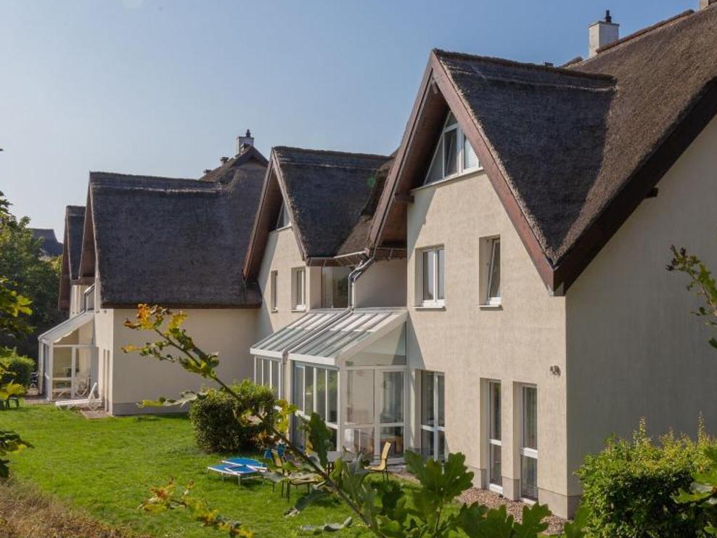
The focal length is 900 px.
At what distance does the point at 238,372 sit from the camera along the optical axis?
109 feet

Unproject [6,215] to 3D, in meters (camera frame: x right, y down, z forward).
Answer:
(-2.32, -0.36, 6.36)

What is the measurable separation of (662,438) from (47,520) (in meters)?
8.89

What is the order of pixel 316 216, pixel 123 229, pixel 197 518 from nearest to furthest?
pixel 197 518 < pixel 316 216 < pixel 123 229

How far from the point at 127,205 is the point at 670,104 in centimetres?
2537

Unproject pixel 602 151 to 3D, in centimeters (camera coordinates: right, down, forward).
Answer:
(444, -215, 1600)

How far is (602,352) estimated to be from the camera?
14.4m

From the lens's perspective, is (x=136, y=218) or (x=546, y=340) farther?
(x=136, y=218)

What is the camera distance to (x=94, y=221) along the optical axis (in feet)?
115

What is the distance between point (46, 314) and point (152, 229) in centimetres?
2322

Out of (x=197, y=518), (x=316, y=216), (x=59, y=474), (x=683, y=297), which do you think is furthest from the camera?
(x=316, y=216)

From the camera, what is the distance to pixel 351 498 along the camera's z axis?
7.66 feet

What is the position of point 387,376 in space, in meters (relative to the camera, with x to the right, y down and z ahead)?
(0.72, 2.53, 21.24)

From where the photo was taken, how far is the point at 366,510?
7.63ft

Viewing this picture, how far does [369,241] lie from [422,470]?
19.6 m

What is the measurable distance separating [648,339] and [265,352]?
1410 centimetres

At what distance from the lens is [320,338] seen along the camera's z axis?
23136 mm

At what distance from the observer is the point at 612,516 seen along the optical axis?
36.4 ft

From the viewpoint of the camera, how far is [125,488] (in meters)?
18.1

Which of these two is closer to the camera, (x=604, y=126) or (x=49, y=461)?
(x=604, y=126)

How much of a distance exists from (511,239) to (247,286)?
751 inches

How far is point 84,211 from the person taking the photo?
44999mm

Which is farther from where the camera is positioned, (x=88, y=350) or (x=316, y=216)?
(x=88, y=350)
